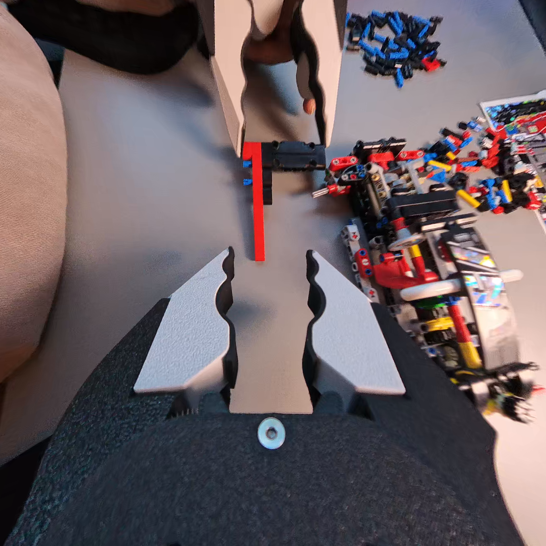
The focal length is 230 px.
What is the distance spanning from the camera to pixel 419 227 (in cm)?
14.4

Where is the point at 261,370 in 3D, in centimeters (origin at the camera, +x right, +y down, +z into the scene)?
(-0.8, 7.4, 17.2)

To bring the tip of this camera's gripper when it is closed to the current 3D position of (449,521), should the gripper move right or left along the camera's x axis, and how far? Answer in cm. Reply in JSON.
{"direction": "right", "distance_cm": 3.0}

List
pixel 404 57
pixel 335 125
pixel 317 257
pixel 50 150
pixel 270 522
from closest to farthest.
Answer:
pixel 270 522 → pixel 317 257 → pixel 50 150 → pixel 335 125 → pixel 404 57

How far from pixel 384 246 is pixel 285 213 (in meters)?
0.088

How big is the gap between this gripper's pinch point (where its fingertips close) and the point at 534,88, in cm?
41.2

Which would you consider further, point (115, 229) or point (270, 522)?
point (115, 229)

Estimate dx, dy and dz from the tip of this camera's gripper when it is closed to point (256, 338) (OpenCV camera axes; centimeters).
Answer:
(-1.2, 6.5, 2.5)

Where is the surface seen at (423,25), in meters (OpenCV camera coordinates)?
(0.189, -0.311, 0.288)

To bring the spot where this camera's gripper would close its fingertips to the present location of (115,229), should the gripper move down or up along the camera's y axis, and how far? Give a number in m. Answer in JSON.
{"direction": "up", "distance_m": 0.021}

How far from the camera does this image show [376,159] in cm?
19.9

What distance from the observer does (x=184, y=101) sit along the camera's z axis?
0.747 feet

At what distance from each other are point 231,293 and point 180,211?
0.401 feet

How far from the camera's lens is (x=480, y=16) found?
310mm

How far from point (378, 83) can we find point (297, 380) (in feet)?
1.070

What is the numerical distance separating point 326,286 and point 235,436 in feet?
0.220

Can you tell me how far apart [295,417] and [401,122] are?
310 mm

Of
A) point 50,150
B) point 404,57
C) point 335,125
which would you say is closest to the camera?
point 50,150

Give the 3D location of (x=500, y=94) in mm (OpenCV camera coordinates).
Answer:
(274, -215, 276)

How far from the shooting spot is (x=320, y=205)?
0.701ft

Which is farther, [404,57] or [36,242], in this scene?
[404,57]

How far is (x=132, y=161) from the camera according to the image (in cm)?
20.5

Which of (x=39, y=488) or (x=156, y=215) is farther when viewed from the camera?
(x=156, y=215)

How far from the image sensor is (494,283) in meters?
0.132

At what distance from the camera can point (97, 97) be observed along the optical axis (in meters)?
0.218

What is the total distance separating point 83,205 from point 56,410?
0.502ft

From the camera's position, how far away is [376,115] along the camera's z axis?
24.9cm
